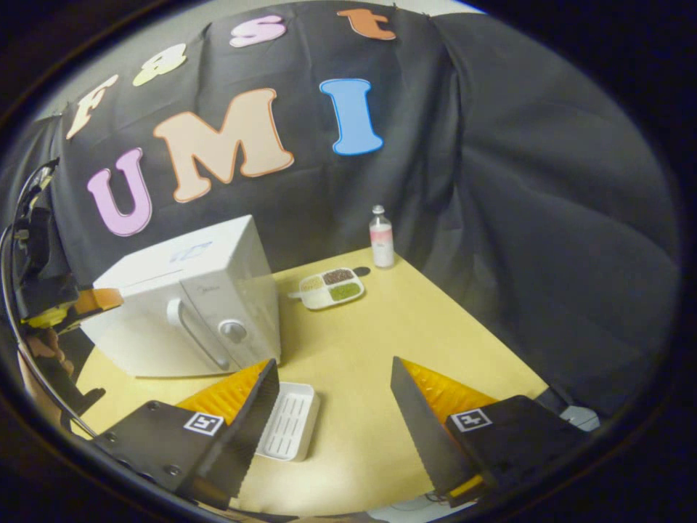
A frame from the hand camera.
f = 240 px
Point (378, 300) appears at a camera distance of 0.529 metres.
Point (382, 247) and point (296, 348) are 0.363 metres apart.
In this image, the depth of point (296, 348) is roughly 0.422 metres.
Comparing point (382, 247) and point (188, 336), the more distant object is point (382, 247).
